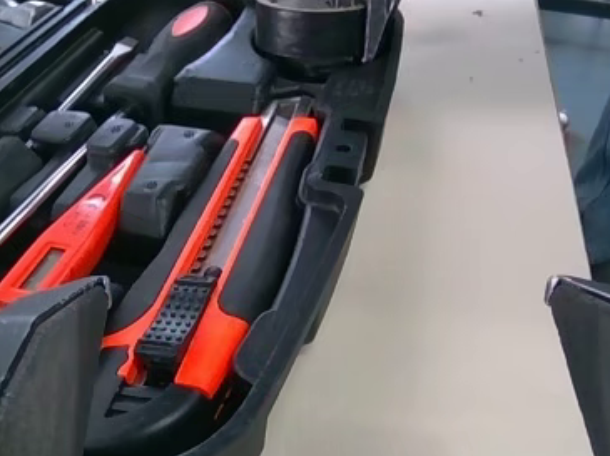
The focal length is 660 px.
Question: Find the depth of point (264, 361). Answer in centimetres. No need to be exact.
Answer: Looks like 15 centimetres.

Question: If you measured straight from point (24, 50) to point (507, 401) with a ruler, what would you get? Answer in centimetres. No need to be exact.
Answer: Roughly 23 centimetres.

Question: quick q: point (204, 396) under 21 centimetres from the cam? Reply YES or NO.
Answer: YES

